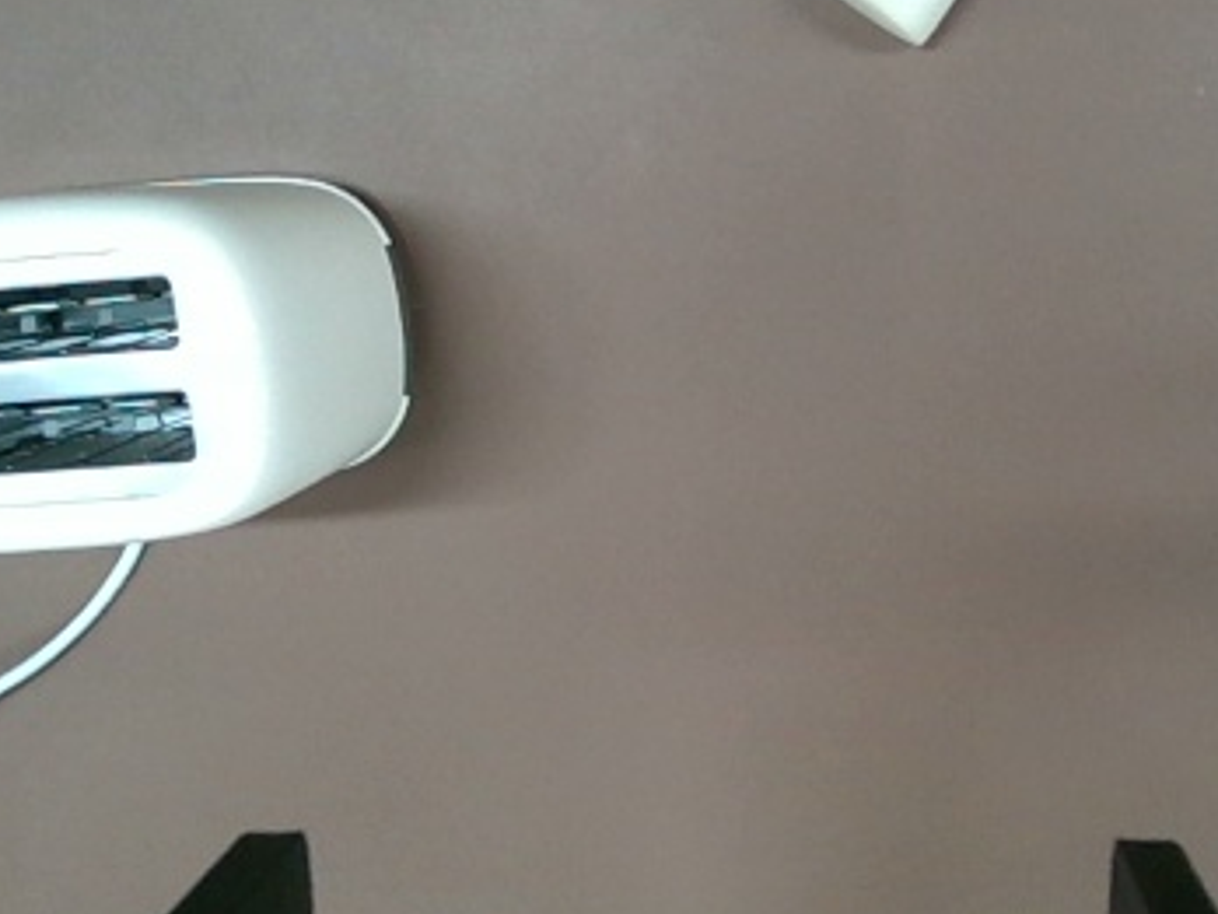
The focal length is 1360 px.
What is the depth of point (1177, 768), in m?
0.660
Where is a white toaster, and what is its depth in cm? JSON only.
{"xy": [110, 365], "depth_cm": 49.1}
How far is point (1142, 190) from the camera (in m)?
0.617
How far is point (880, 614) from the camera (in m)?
0.653
